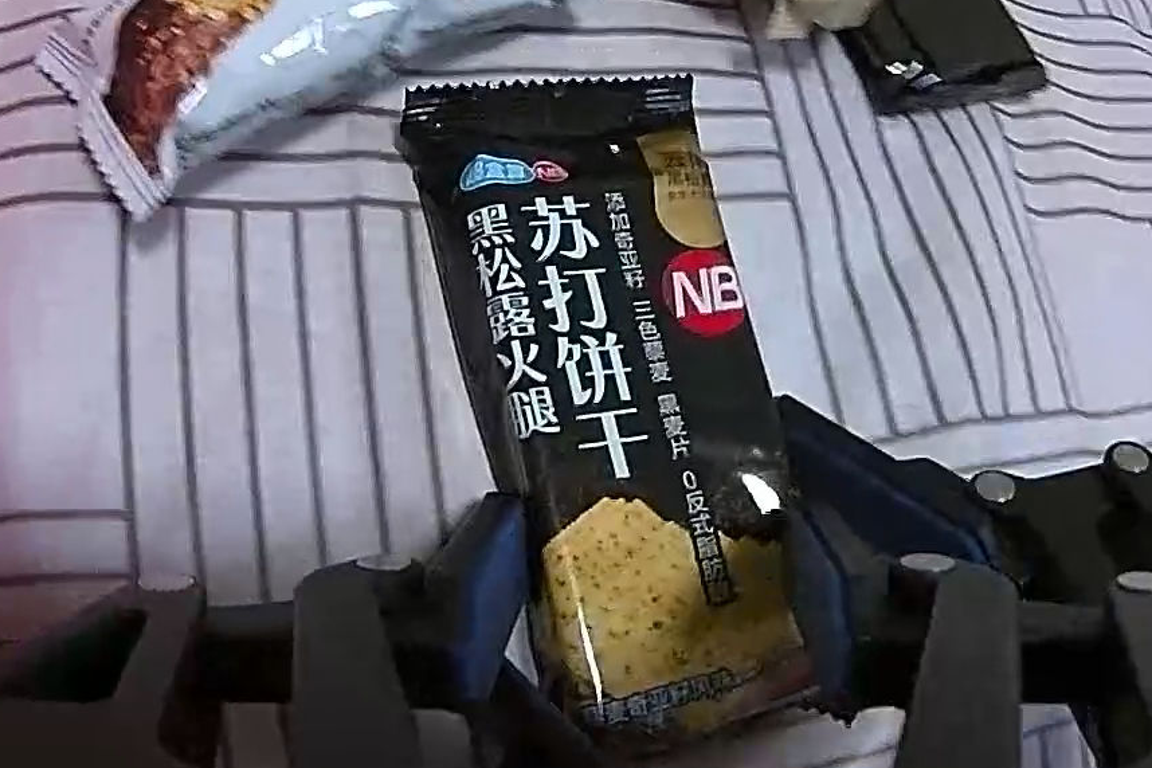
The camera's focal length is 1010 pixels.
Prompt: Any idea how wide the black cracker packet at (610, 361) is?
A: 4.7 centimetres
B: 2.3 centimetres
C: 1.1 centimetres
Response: A

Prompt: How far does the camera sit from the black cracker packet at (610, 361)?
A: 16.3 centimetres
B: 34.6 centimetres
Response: A

